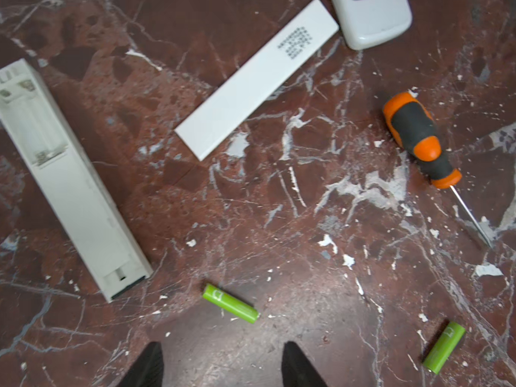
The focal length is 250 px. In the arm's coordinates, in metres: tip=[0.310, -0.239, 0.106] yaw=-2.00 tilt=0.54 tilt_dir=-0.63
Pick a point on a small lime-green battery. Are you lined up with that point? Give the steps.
Small lime-green battery: at (213, 294)
Going straight down, the gripper lands at: (205, 297)
Error right in the image: about 0.005 m
Error up in the image: about 0.001 m
Image right, in the arm's axes = (cos(yaw), sin(yaw)) = (cos(-2.00), sin(-2.00)) = (-0.416, -0.909)
Image up, in the arm's axes = (-sin(yaw), cos(yaw)) = (0.909, -0.416)
Move = error right * image right + error up * image up = 0.005 * (-0.416, -0.909) + 0.001 * (0.909, -0.416) = (-0.001, -0.005) m
Target = tip + move = (0.310, -0.239) + (-0.001, -0.005) = (0.309, -0.244) m
Distance to move = sqrt((-0.001)^2 + (-0.005)^2) = 0.005 m
Lined up (within 0.02 m)? 0.005 < 0.02, so yes
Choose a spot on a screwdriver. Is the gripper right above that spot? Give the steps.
Screwdriver: at (411, 124)
Going straight down, the gripper lands at: (205, 297)
Error right in the image: about 0.156 m
Error up in the image: about 0.118 m
Image right, in the arm's axes = (cos(yaw), sin(yaw)) = (cos(-2.00), sin(-2.00)) = (-0.416, -0.909)
Image up, in the arm's axes = (-sin(yaw), cos(yaw)) = (0.909, -0.416)
Move = error right * image right + error up * image up = 0.156 * (-0.416, -0.909) + 0.118 * (0.909, -0.416) = (0.042, -0.191) m
Target = tip + move = (0.310, -0.239) + (0.042, -0.191) = (0.352, -0.430) m
Distance to move = sqrt(0.042^2 + (-0.191)^2) = 0.196 m
Lined up (within 0.02 m)? 0.196 >= 0.02, so no
